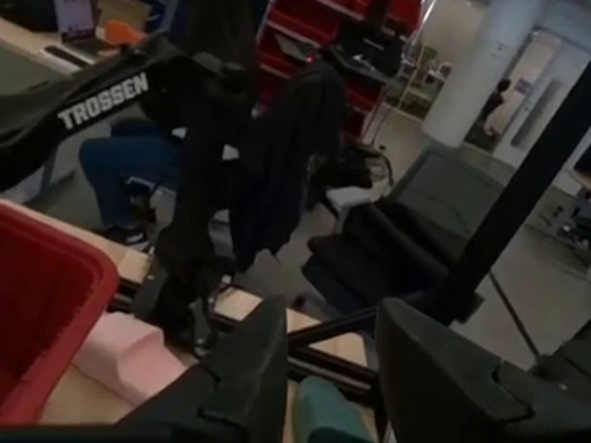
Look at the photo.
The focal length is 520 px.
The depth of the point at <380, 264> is 2222 mm.
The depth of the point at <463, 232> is 2202 mm.
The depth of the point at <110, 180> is 1948 mm.
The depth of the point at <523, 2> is 5244 mm.
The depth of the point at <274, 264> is 2800 mm.
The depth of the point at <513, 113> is 5574 mm.
